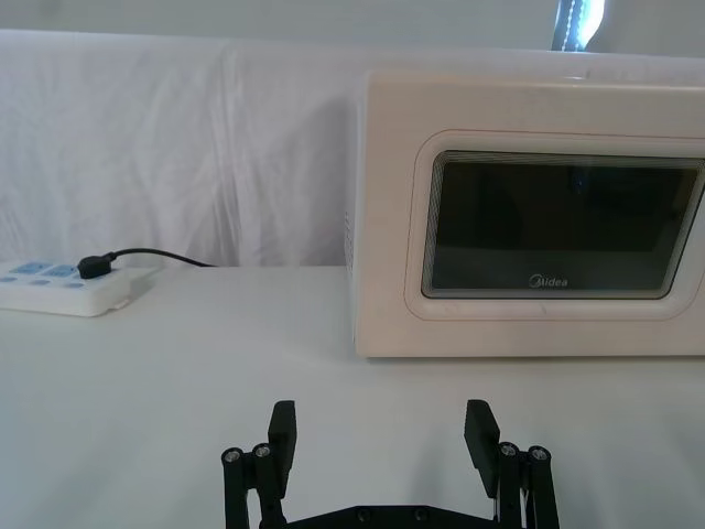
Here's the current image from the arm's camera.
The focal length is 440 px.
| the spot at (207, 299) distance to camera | 51.9 centimeters |
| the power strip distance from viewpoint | 46.3 centimeters |
